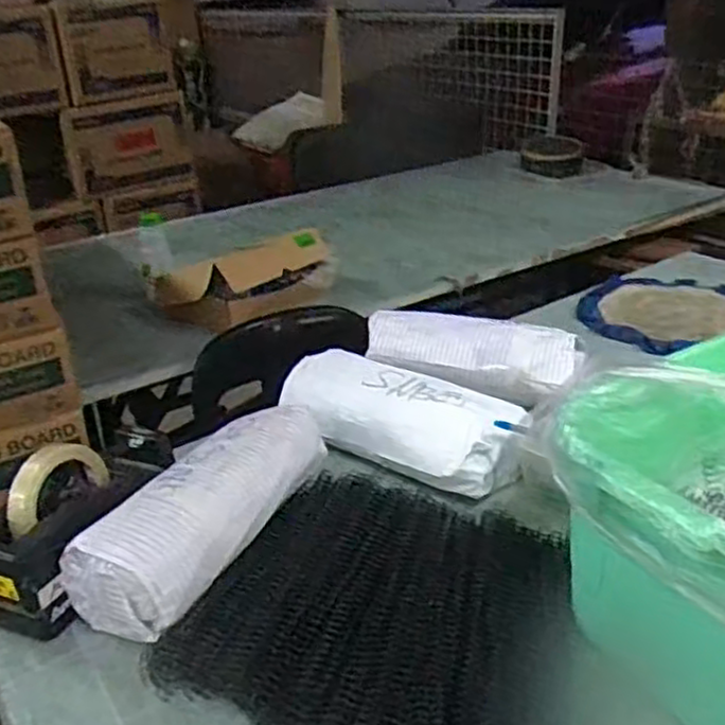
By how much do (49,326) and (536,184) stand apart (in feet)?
6.663

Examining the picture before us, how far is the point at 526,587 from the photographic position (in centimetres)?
63.5

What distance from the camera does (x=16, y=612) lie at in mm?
663

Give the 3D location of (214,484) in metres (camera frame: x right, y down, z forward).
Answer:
(-0.135, 0.112, 0.707)

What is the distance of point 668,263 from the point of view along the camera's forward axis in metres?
1.430

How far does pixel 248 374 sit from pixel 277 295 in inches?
9.72

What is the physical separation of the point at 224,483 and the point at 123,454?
15.8cm

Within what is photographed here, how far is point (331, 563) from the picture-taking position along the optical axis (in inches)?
25.29

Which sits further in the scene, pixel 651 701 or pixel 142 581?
pixel 142 581

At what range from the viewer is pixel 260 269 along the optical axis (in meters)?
1.641

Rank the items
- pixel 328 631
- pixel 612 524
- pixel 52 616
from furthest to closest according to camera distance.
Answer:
pixel 52 616
pixel 328 631
pixel 612 524

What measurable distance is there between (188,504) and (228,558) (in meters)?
0.060

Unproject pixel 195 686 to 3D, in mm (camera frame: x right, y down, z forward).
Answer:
(-127, 247, 592)

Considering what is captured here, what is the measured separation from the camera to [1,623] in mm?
684

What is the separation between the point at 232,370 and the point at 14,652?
837 millimetres

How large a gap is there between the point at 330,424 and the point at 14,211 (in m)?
0.718

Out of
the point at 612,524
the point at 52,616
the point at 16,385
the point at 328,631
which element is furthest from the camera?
the point at 16,385

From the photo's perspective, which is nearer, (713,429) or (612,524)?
(612,524)

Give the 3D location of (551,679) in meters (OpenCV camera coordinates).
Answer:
(0.138, 0.232, 0.568)

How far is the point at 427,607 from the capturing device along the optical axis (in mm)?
610

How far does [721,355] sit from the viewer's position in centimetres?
68.3

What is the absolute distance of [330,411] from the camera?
0.894m
